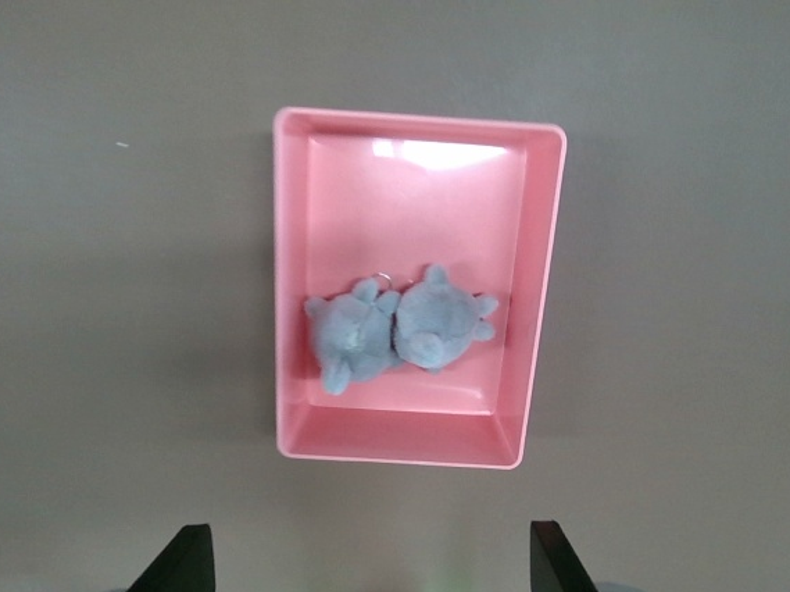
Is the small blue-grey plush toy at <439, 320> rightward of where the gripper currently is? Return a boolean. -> True
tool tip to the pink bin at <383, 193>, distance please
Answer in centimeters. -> 43.7 centimetres.
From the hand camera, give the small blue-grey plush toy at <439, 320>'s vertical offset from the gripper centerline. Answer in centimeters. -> Up by 3.3 centimetres.
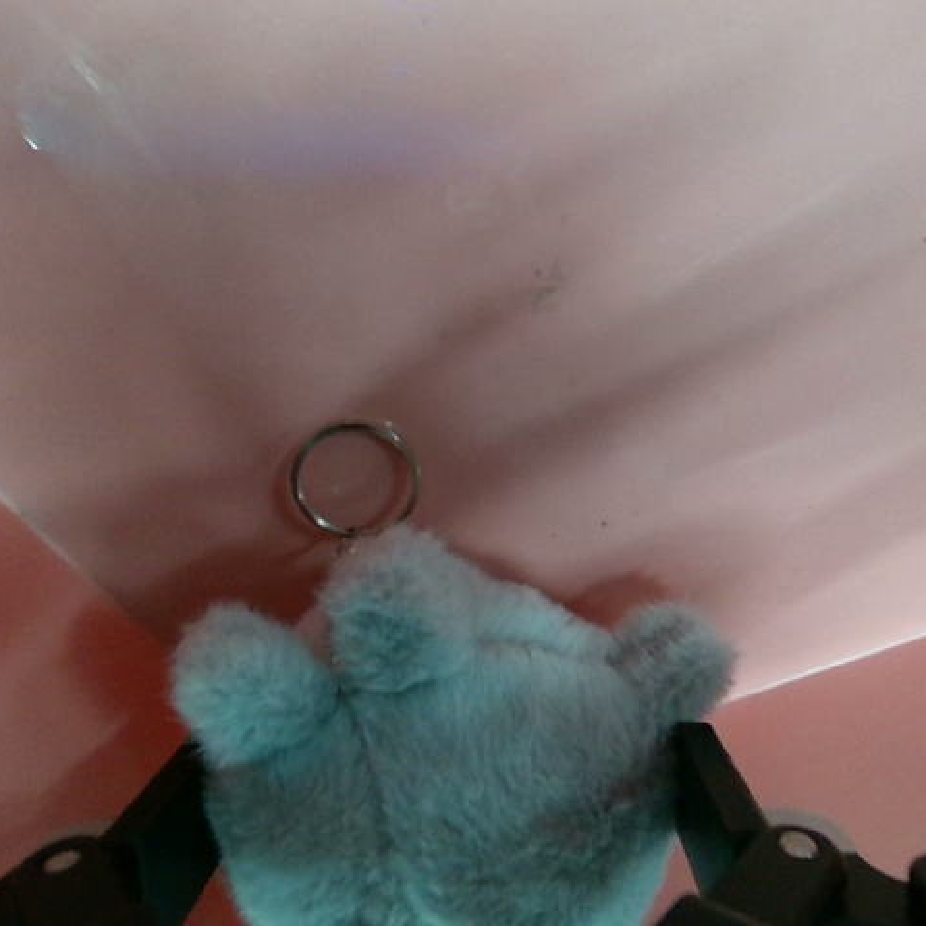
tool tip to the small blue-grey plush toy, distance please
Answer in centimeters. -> 2.8 centimetres.
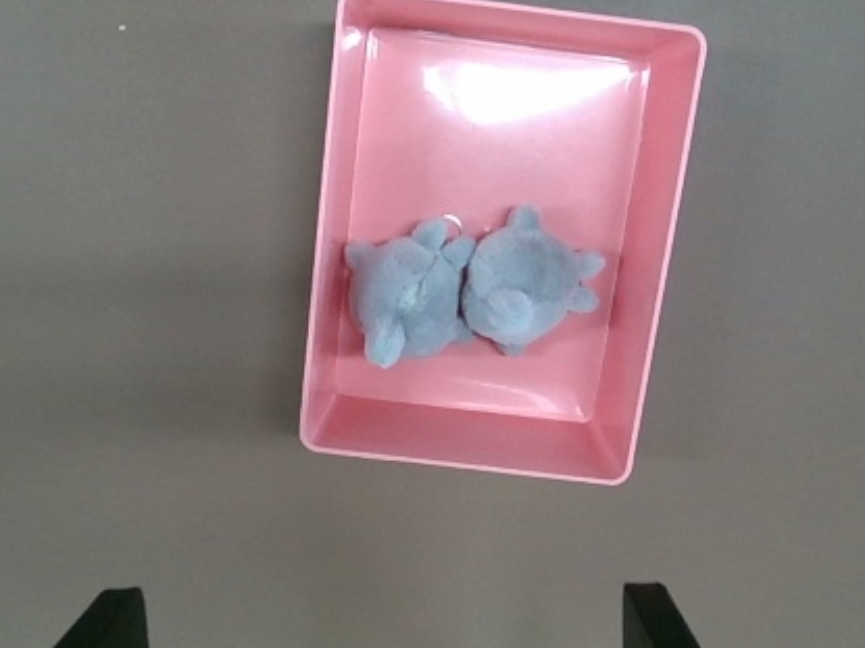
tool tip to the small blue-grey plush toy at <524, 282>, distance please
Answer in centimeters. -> 43.7 centimetres.
